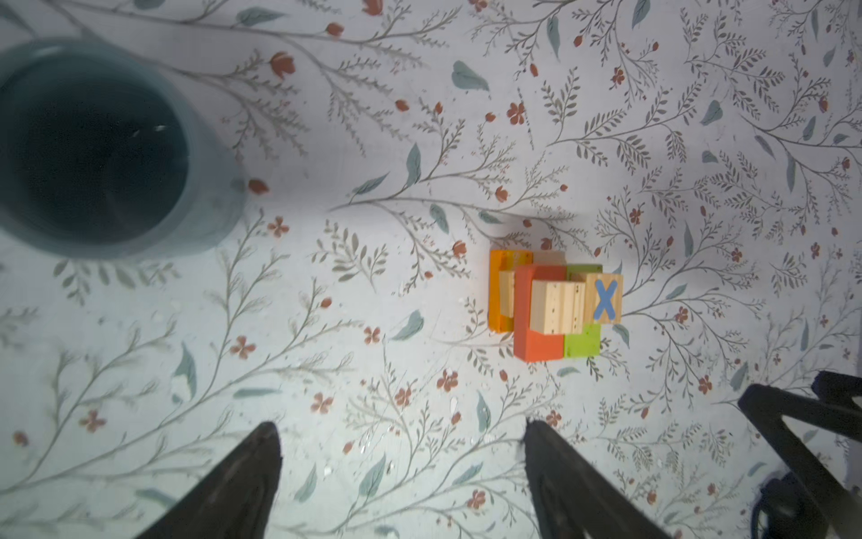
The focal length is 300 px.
tool tip to the yellow wood block seen at (603, 298), distance please
(in inches) Round it. Reply in plain English.
The distance from the fingertips to the yellow wood block seen at (603, 298) is 6 inches.
Should the hand be moved left or right to match up with the teal cup? Reply in plain English.
To reach the teal cup, the hand has to go left.
In the direction the fingers point, how far is the teal cup ahead of the jaws (inches)? Round it. Reply in plain English.
The gripper's remaining advance to be level with the teal cup is 4 inches.
on the wrist cam picture how far up or down is the teal cup from where the fingers aim
(in inches) Round it. Reply in plain English.
Aligning the fingers with the teal cup, as seen in the wrist camera, takes a vertical move of 2 inches up.
